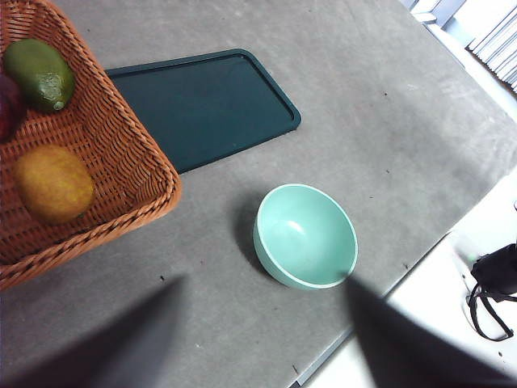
**What three-part shift, in the hand's frame, reaches the plate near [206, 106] in cm? Answer in JSON. Count right and down and forward as positive.**
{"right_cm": -8.0, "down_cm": -0.9, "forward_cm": 40.1}

**If I want the fingers aimed exactly at the green fruit, how do I shift them without going forward in cm? Answer in JSON. Count right and down as positive.**
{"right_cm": -21.5, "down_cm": -5.5}

**distance camera the green fruit
Answer in cm. Answer in JSON.**
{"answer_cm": 35.0}

**What's the left-right separation from the fingertips to the mint-teal bowl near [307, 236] in cm? Answer in JSON. Use signs: + is right.**
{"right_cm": 5.1}

**How much more must the gripper move forward for its fingers to be level with the mint-teal bowl in cm? Answer in JSON.**
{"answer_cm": 29.4}

